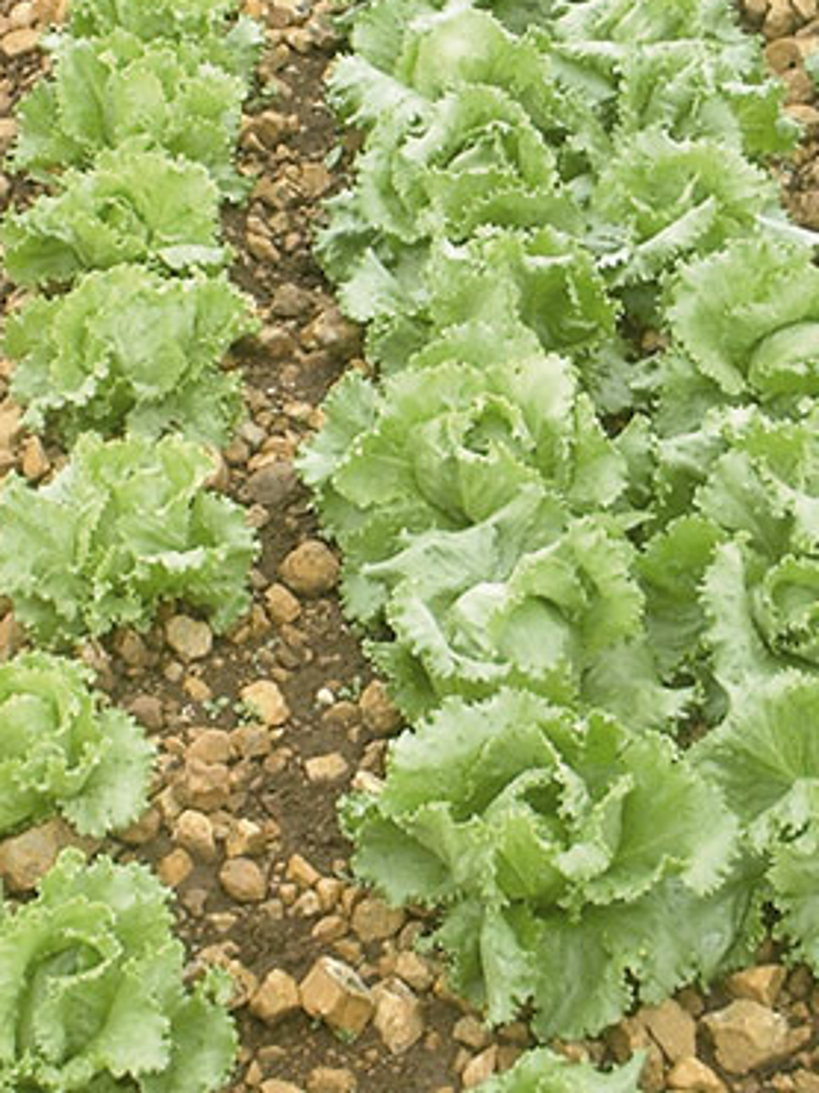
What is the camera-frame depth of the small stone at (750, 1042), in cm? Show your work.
Edges: (712, 1052), (788, 1021)
True size parallel to the image plane ≈ 15.0 cm
Size in pixels = √((788 - 712)² + (1052 - 1021)²) = 82 px
Focal length ≈ 2040 px
Depth = focal length · true size / size in pixels = 2040 · 15.0 / 82 = 373.2 cm
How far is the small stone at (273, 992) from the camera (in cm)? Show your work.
Edges: (273, 969), (273, 1023)
True size parallel to the image plane ≈ 10.1 cm
Size in pixels = 1023 - 969 = 54 px
Depth = focal length · true size / size in pixels = 2040 · 10.1 / 54 = 381.6 cm
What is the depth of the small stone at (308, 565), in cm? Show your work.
Edges: (277, 568), (339, 568)
True size parallel to the image plane ≈ 14.3 cm
Size in pixels = 339 - 277 = 62 px
Depth = focal length · true size / size in pixels = 2040 · 14.3 / 62 = 470.5 cm
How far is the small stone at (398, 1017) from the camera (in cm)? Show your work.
Edges: (398, 980), (398, 1054)
True size parallel to the image plane ≈ 13.8 cm
Size in pixels = 1054 - 980 = 74 px
Depth = focal length · true size / size in pixels = 2040 · 13.8 / 74 = 380.4 cm
